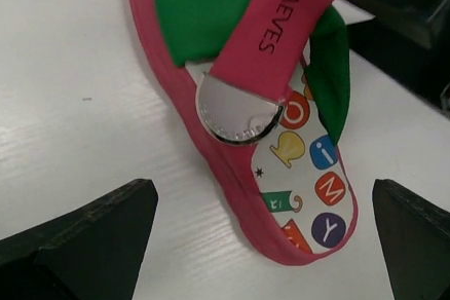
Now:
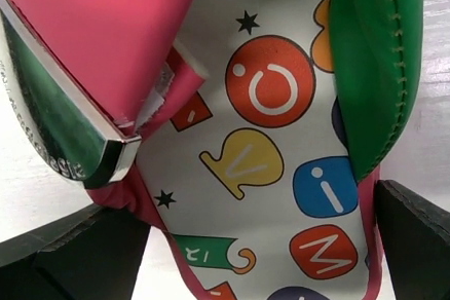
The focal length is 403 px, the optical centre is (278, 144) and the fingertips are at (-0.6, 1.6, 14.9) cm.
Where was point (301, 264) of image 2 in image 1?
[322, 198]
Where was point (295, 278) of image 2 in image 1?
[321, 208]
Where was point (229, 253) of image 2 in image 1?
[290, 200]
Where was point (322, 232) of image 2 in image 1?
[327, 177]
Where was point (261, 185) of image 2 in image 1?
[297, 157]
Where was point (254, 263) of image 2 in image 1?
[301, 203]
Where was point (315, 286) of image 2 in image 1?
[331, 209]
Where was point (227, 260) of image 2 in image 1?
[289, 204]
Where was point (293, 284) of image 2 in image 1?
[321, 211]
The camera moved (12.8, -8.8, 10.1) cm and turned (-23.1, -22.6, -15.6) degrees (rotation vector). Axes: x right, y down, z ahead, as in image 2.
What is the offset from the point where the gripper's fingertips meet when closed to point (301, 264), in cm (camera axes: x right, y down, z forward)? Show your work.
In image 1: (322, 198)
Lens distortion: small
Without the rotation = (322, 198) rotated by (23.1, 22.6, 15.6) degrees = (508, 65)
Disparity in x = 508 - 301 = 207 px
Pixels from centre = 508 - 278 = 230 px
Depth = (focal length · move right - pixels from centre · move ahead) / disparity = (403 · 12.8 - 230 · 10.1) / 207 = (5158.4 - 2323) / 207 = 2835.4 / 207 = 13.7 cm
Right of the camera = (x - centre x) · depth / focal length = (301 - 278) · 13.7 / 403 = 0.8 cm
Down from the camera = (y - centre y) · depth / focal length = (264 - 144) · 13.7 / 403 = 4.1 cm
From the fingertips = (right, down, depth) - fingertips = (0.8, 4.1, 13.7) - (-0.6, 1.6, 14.9) = (1.4, 2.5, -1.2) cm
Would closing now pinch that exact spot? maybe
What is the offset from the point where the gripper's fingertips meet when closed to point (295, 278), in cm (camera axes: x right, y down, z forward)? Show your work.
In image 1: (321, 208)
Lens distortion: small
Without the rotation = (321, 208) rotated by (23.1, 22.6, 15.6) degrees = (502, 76)
Disparity in x = 502 - 295 = 207 px
Pixels from centre = 502 - 278 = 224 px
Depth = (focal length · move right - pixels from centre · move ahead) / disparity = (403 · 12.8 - 224 · 10.1) / 207 = (5158.4 - 2262.4) / 207 = 2896 / 207 = 14.0 cm
Right of the camera = (x - centre x) · depth / focal length = (295 - 278) · 14.0 / 403 = 0.6 cm
Down from the camera = (y - centre y) · depth / focal length = (278 - 144) · 14.0 / 403 = 4.7 cm
From the fingertips = (right, down, depth) - fingertips = (0.6, 4.7, 14.0) - (-0.6, 1.6, 14.9) = (1.2, 3.1, -0.9) cm
Would closing now pinch that exact spot? maybe
